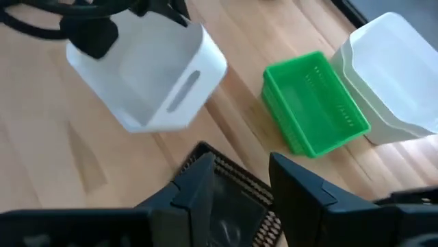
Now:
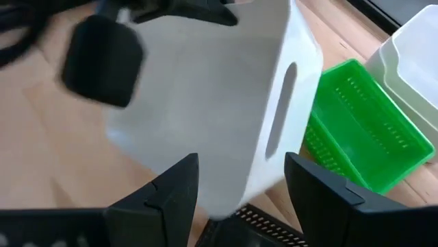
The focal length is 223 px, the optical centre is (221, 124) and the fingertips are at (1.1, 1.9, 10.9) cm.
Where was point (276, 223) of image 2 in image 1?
[237, 168]
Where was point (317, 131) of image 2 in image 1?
[280, 104]
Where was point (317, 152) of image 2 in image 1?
[279, 120]
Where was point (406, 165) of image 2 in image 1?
[347, 135]
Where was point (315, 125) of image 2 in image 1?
[279, 100]
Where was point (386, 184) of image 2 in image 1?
[328, 146]
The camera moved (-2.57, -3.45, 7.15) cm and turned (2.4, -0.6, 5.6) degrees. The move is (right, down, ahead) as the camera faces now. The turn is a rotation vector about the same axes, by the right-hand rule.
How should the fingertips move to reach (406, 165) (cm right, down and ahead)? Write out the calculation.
Same point in image 1: (347, 135)
Lens distortion: small
Corrected for the turn = (347, 135) rotated by (-2.4, 0.6, -5.6) degrees = (351, 132)
Disparity in x = 351 − 406 = -55 px
Pixels from centre = 351 − 221 = 130 px
Depth = (focal length × move right − pixels from centre × move ahead) / disparity = (223 × (-2.57) − 130 × 7.15) / (-55) = (-573.11 − 929.5) / (-55) = -1502.61 / (-55) = 27.3 cm
Right of the camera ≈ 23.0 cm
Down from the camera ≈ 5.1 cm
From the fingertips = (right, down, depth) − fingertips = (23.0, 5.1, 27.3) − (1.1, 1.9, 10.9) = (21.9, 3.2, 16.4) cm
Would the fingertips close on that exact spot? no
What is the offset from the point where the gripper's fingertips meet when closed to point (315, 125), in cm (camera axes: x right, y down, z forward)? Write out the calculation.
Same point in image 1: (279, 100)
Lens distortion: small
Corrected for the turn = (279, 100) rotated by (-2.4, 0.6, -5.6) degrees = (279, 104)
Disparity in x = 279 − 315 = -36 px
Pixels from centre = 279 − 221 = 58 px
Depth = (focal length × move right − pixels from centre × move ahead) / disparity = (223 × (-2.57) − 58 × 7.15) / (-36) = (-573.11 − 414.7) / (-36) = -987.81 / (-36) = 27.4 cm
Right of the camera ≈ 11.7 cm
Down from the camera ≈ 0.2 cm
From the fingertips = (right, down, depth) − fingertips = (11.7, 0.2, 27.4) − (1.1, 1.9, 10.9) = (10.6, -1.7, 16.5) cm
Would the fingertips close on that exact spot? no
